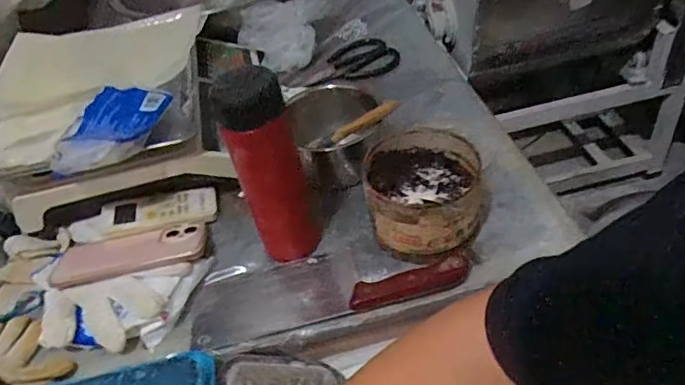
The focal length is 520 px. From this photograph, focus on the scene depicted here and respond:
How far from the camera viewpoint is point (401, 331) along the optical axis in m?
0.544

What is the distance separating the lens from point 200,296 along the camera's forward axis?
1.832ft

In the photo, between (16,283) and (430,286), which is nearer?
(430,286)

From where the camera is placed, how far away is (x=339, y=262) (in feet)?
1.851

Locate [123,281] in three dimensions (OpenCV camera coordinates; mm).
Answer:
(-232, 95, 551)

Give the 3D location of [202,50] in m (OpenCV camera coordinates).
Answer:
(-0.228, -0.230, 0.844)

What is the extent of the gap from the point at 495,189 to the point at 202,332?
1.195 ft

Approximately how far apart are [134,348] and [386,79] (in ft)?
1.802

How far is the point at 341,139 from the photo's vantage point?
0.657 m

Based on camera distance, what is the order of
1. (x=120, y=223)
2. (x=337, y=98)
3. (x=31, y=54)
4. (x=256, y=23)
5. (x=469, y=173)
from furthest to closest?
(x=256, y=23) → (x=31, y=54) → (x=337, y=98) → (x=120, y=223) → (x=469, y=173)

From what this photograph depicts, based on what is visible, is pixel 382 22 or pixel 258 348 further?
pixel 382 22

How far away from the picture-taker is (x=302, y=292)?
54.3 centimetres

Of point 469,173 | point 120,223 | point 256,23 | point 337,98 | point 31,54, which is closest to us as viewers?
point 469,173

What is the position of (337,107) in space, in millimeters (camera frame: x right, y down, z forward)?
(-7, -117, 715)

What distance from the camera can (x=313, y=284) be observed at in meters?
0.547

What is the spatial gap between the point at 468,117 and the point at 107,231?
1.671ft

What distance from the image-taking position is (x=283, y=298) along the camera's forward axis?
541 mm

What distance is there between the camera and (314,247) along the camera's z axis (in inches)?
22.34

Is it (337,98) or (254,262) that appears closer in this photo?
(254,262)

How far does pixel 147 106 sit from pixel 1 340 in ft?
0.971

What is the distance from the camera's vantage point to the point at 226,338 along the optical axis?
1.705ft

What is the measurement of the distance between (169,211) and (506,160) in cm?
42.6

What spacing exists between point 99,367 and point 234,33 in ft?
1.867
